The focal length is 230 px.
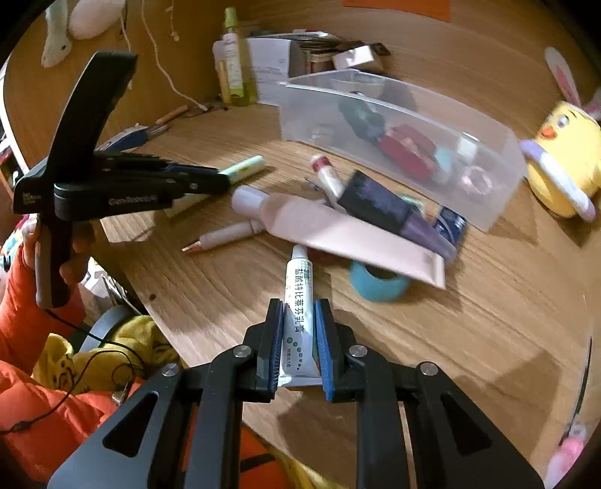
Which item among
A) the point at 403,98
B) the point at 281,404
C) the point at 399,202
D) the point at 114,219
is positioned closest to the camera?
the point at 281,404

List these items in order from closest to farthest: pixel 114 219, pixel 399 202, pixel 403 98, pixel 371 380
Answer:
1. pixel 371 380
2. pixel 399 202
3. pixel 114 219
4. pixel 403 98

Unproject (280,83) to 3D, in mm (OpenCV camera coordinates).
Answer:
(-17, -181, 205)

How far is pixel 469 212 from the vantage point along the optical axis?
0.536ft

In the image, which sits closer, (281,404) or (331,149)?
(281,404)

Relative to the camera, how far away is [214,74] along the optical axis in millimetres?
412

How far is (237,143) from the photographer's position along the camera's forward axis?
0.902 feet

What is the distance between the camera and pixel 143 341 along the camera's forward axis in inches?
12.02

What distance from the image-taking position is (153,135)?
0.342 m

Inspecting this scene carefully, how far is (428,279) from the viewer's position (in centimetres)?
10.6

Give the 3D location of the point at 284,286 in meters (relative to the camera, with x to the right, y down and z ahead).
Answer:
(-0.007, 0.022, 0.143)

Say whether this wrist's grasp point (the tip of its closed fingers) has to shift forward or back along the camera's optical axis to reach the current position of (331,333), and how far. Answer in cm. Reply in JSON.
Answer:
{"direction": "back", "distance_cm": 3.9}

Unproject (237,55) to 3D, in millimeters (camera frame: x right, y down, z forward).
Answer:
(-106, -351, 299)

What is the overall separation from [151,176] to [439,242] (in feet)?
0.637

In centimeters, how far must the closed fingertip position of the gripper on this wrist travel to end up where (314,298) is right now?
1.5

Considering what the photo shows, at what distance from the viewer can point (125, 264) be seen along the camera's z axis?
0.524 ft

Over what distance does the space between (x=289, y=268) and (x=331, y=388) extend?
79mm

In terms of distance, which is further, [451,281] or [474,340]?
[451,281]

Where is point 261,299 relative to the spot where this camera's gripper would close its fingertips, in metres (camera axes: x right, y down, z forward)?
(-0.022, -0.006, 0.009)

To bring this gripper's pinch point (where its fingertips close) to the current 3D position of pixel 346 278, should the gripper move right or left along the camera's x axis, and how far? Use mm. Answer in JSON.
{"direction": "right", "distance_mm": 31}

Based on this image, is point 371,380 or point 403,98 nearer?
point 371,380

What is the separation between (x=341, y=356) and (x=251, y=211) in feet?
0.357

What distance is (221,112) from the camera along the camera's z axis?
1.234 feet

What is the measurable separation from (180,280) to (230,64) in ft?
1.326

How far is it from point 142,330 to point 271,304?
33.6 cm

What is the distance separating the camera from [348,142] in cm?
21.4

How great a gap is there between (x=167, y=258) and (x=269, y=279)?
85mm
